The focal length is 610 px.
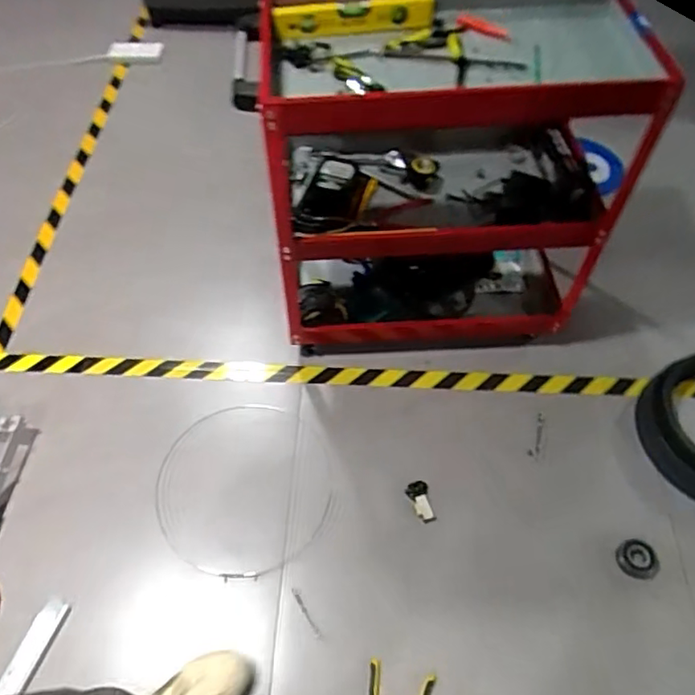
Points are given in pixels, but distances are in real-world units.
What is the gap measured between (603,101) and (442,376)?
0.678 meters

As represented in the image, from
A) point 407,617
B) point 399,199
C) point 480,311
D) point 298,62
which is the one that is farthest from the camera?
point 480,311

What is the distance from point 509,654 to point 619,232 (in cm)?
116.8

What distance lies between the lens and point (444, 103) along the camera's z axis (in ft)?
3.073

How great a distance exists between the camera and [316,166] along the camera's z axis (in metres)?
1.298

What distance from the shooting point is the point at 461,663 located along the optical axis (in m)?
1.118

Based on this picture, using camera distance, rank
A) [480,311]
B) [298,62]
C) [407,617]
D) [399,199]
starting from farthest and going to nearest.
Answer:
[480,311]
[399,199]
[407,617]
[298,62]

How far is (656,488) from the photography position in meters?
1.269

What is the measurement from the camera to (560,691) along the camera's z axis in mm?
1093

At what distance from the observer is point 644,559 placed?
3.855ft

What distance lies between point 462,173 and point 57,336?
1.279m

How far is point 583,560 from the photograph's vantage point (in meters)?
1.205

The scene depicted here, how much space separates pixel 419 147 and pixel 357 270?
33.0cm

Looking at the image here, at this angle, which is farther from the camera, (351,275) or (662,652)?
(351,275)

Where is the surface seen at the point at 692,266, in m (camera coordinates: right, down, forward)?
(0.982, -0.231, 1.736)

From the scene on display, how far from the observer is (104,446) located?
1387 millimetres

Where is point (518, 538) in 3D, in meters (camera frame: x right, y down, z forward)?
(0.345, 0.385, 1.230)

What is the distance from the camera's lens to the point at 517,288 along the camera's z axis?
149.7 centimetres

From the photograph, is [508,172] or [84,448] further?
[84,448]

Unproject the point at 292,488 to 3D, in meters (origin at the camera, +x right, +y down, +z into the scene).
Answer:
(-0.119, 0.301, 1.297)

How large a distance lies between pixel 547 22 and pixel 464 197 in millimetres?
343

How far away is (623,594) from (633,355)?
53.5cm

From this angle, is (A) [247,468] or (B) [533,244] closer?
(B) [533,244]
